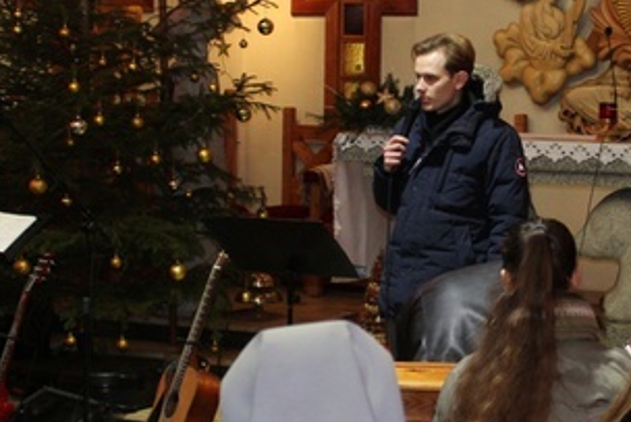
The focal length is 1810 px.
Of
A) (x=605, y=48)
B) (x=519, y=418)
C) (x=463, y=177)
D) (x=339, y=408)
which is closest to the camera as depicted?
(x=339, y=408)

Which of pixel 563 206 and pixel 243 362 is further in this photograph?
pixel 563 206

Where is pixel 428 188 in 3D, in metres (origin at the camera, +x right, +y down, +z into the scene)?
(0.43, -0.09, 6.94)

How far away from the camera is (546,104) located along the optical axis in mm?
12456

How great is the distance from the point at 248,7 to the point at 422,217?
369 cm

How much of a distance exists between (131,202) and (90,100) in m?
0.67

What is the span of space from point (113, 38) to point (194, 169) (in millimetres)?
901

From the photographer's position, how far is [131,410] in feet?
32.3

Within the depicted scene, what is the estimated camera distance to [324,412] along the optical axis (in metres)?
2.25

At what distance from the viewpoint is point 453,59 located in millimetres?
6814

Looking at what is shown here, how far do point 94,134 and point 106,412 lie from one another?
2.02 meters

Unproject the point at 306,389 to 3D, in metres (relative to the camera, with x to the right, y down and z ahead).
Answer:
(-0.01, 0.22, 2.26)

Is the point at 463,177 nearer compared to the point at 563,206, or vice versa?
the point at 463,177

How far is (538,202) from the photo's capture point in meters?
11.1

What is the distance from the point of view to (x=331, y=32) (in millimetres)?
13166

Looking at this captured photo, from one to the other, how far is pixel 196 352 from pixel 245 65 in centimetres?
591

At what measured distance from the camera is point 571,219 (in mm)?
10963

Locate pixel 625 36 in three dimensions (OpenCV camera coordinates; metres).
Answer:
(2.10, -1.18, 12.10)

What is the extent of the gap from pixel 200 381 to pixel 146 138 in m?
2.85

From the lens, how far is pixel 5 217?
26.1ft

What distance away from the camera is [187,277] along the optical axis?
999 centimetres

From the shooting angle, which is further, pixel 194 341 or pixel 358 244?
pixel 358 244

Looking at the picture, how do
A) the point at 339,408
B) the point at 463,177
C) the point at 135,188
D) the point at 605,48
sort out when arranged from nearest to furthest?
the point at 339,408, the point at 463,177, the point at 135,188, the point at 605,48
